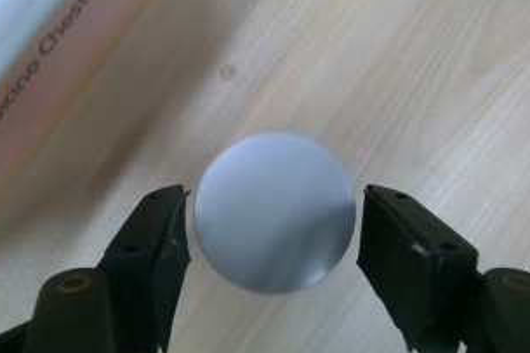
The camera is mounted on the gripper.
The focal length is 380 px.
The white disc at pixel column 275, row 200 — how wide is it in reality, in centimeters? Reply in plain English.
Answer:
The physical width of the white disc at pixel column 275, row 200 comes out to 3.5 cm.
